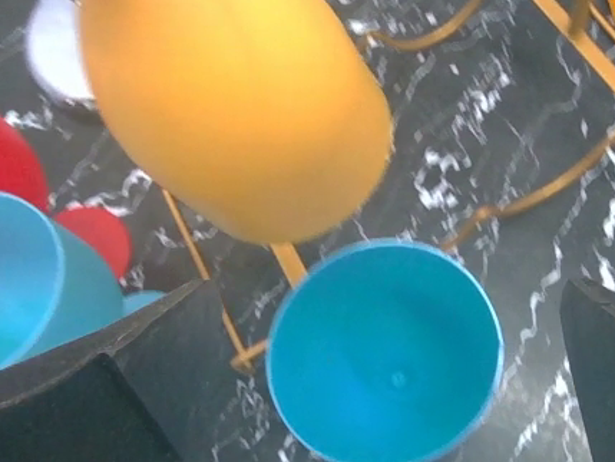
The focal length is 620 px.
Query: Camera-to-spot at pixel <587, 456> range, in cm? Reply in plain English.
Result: 34.1 cm or so.
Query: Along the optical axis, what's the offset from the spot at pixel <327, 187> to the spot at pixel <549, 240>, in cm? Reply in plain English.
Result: By about 19.9 cm.
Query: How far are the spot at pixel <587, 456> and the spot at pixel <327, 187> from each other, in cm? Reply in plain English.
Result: Around 26.1 cm.
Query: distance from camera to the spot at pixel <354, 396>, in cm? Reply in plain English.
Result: Roughly 29.8 cm from the viewpoint.
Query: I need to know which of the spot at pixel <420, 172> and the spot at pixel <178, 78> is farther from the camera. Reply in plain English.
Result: The spot at pixel <420, 172> is deeper.
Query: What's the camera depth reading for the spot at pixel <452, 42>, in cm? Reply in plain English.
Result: Roughly 45.1 cm.
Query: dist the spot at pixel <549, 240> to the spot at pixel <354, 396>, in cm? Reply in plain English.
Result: That's roughly 17.7 cm.
